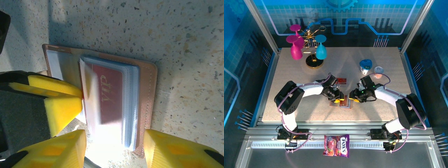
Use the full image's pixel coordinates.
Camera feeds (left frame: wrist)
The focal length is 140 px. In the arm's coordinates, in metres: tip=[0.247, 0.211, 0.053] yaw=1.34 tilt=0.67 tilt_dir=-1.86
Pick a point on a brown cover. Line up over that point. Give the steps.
Brown cover: at (148, 91)
Spot straight below the gripper: (141, 110)
Gap right in the image: about 0.004 m
Gap up in the image: about 0.018 m
Image right, in the arm's axes = (cos(yaw), sin(yaw)) = (cos(1.34), sin(1.34)) = (0.229, 0.973)
Image up, in the arm's axes = (-sin(yaw), cos(yaw)) = (-0.973, 0.229)
Move = gap right * image right + gap up * image up = 0.004 * (0.229, 0.973) + 0.018 * (-0.973, 0.229) = (-0.017, 0.008) m
Goal = tip + move = (0.247, 0.211) + (-0.017, 0.008) = (0.230, 0.219) m
Length of the move = sqrt((-0.017)^2 + 0.008^2) = 0.019 m
Lined up already (within 0.02 m)? 0.019 < 0.02, so yes
